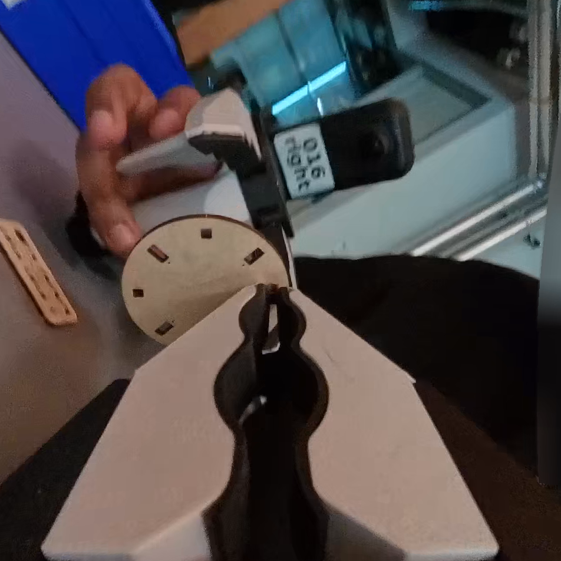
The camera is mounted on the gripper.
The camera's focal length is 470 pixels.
Prompt: Could you figure out which of point (45, 271) and point (73, 528) is farther away?
Response: point (45, 271)

Prompt: Depth estimate for point (236, 291), please. Answer in millimeters.
Response: 151 millimetres

Prompt: Please tell me the depth of point (491, 93) as seen from the camera. Answer in millimeters.
Response: 3363 millimetres

Prompt: Judging by depth only, is point (92, 553) nearer to the viewer than point (104, 36)?
Response: yes

